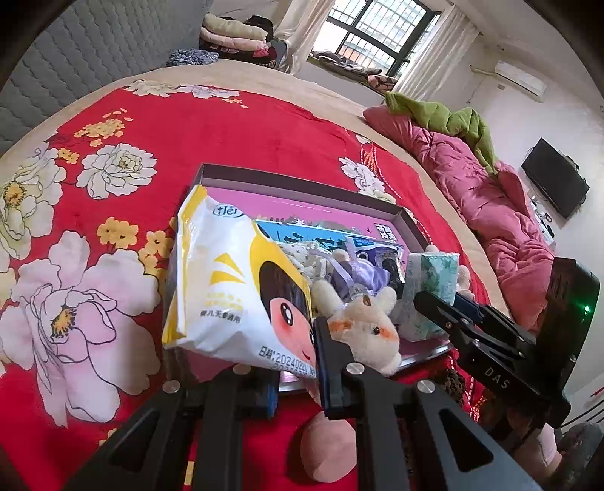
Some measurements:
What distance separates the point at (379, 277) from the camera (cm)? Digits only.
17.5
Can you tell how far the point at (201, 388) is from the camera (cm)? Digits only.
7.0
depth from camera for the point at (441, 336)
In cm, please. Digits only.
18.5
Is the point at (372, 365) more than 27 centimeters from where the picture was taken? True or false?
false
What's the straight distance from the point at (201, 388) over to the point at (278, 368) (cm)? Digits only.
3.1
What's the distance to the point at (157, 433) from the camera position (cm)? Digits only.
4.4
